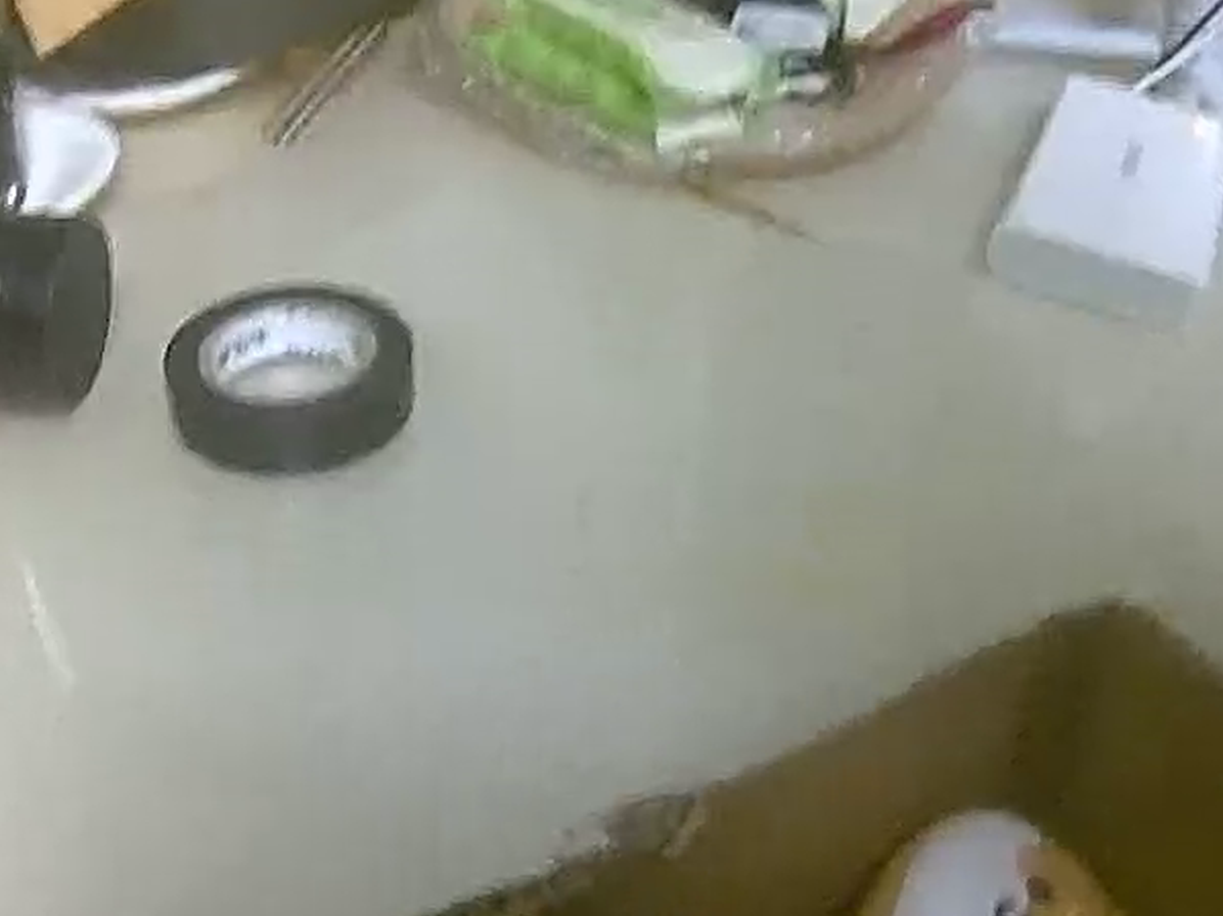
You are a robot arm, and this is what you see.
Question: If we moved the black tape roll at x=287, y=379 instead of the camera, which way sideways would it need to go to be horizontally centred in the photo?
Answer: right

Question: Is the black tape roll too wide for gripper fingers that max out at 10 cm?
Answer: no

